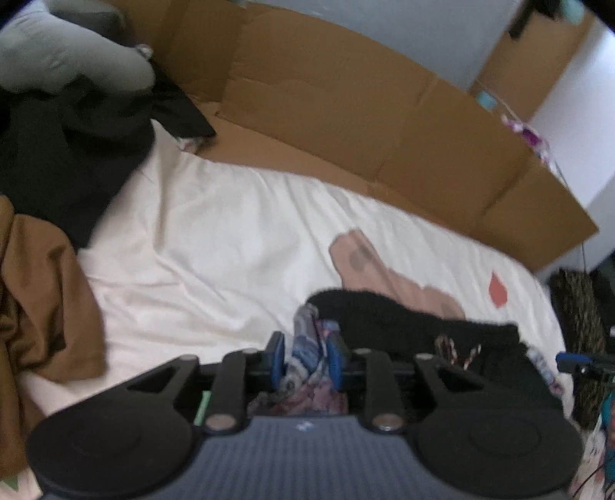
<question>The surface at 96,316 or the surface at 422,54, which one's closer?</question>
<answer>the surface at 96,316</answer>
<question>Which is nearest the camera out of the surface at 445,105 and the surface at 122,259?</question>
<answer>the surface at 122,259</answer>
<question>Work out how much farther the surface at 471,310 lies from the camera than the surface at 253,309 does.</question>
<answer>4.3 in</answer>
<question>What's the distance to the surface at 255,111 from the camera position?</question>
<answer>16.3 in</answer>
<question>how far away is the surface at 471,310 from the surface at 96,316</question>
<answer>16.3 in</answer>
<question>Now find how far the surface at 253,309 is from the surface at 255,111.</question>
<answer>13.8 in</answer>
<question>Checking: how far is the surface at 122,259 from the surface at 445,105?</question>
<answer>17.7 in</answer>
